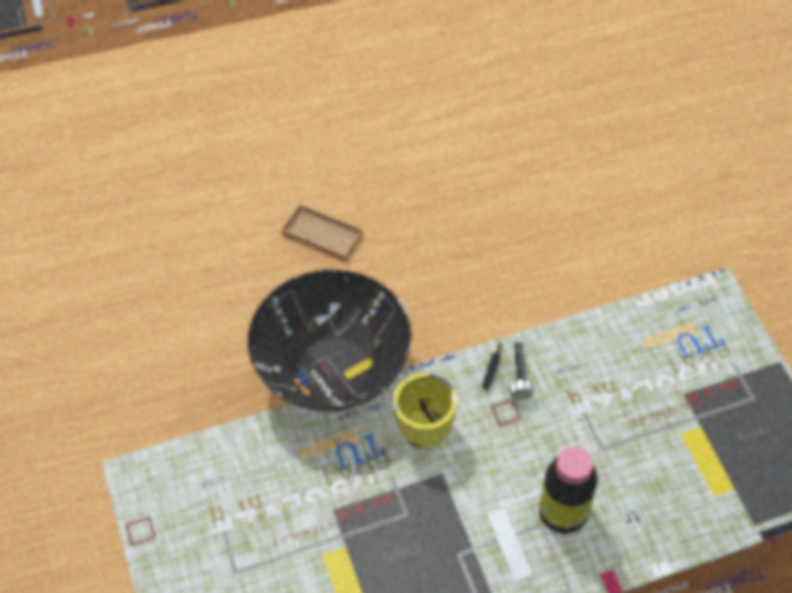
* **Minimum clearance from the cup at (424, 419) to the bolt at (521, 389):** 6.2 centimeters
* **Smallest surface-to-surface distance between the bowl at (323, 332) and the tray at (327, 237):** 7.2 centimeters
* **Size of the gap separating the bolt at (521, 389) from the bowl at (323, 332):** 10.6 centimeters
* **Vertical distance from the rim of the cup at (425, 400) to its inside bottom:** 5.3 centimeters
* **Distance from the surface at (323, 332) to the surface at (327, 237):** 12.5 centimeters
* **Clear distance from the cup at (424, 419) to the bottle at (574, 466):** 10.2 centimeters
